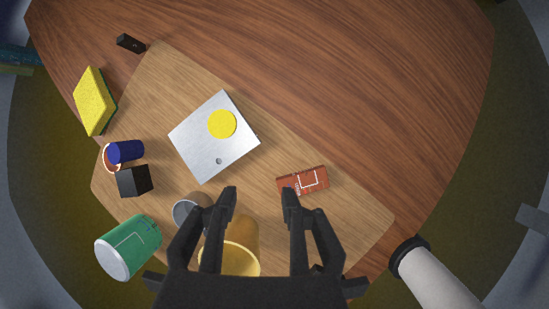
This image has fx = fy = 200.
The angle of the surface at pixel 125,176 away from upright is 90°.
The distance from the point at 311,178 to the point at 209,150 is 13.6 centimeters.
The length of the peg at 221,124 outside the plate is 0.9 centimeters.
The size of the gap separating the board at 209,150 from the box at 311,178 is 5.0 centimeters.
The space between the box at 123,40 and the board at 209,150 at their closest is 15.4 centimeters.
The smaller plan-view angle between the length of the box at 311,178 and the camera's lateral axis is 16°.
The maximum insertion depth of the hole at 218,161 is 0.7 centimeters.
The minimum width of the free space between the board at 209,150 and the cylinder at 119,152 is 6.2 centimeters.
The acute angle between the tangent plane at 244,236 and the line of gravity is 7°.
